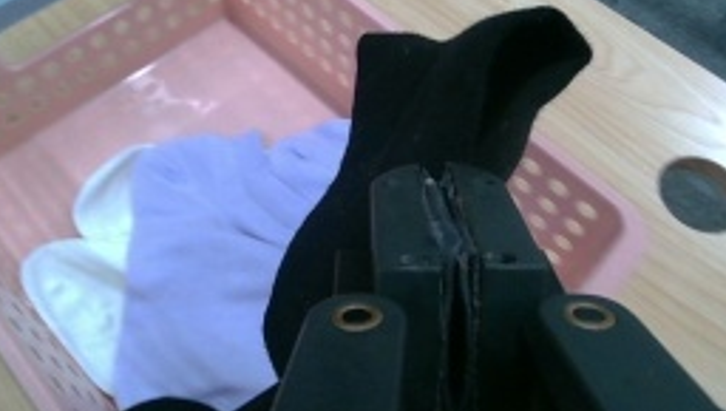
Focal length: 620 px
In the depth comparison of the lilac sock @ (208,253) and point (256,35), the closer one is the lilac sock @ (208,253).
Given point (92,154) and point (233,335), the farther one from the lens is point (92,154).
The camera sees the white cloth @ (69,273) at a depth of thirty centimetres.
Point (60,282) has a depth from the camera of thirty centimetres.
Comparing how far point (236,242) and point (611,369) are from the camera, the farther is point (236,242).
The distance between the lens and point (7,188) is thirty-four centimetres.
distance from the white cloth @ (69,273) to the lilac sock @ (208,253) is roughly seven centimetres
